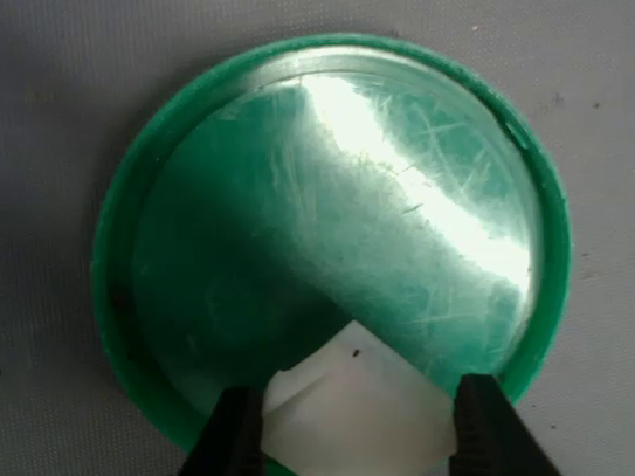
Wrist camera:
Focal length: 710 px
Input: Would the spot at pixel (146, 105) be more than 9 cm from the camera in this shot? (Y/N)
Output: Y.
